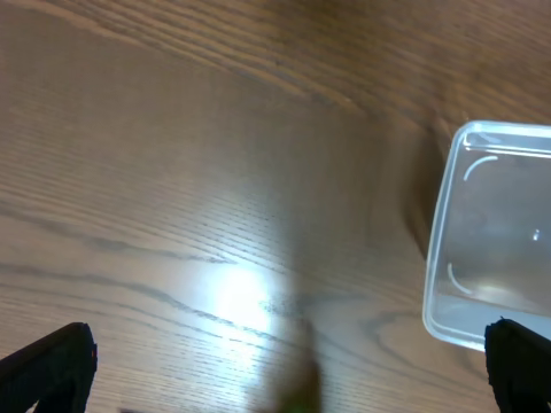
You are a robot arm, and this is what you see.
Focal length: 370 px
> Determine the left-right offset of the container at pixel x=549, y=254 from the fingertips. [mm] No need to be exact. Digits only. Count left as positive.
-279
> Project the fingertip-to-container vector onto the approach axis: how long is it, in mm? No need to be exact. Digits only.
286
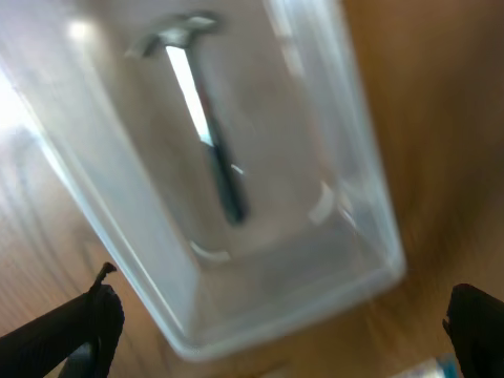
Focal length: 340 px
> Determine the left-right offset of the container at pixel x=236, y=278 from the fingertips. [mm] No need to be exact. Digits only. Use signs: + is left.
48
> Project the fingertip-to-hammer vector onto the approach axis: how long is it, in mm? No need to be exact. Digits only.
231
